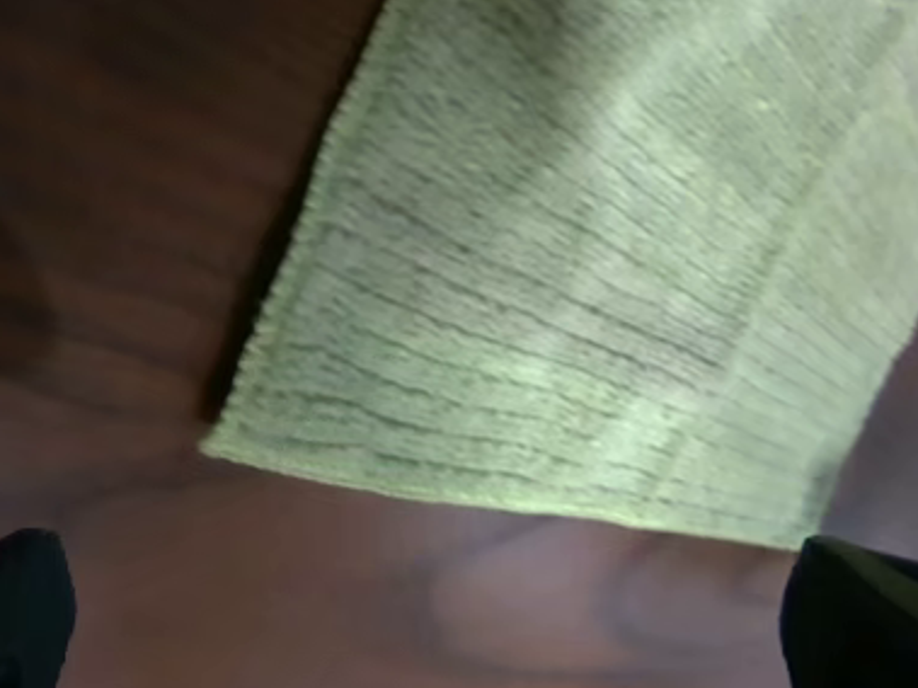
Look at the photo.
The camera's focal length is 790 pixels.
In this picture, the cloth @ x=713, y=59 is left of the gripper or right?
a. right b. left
a.
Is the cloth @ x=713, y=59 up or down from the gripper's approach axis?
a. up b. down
a.
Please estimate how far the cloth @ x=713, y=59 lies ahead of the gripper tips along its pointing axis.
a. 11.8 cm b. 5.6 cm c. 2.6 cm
a.
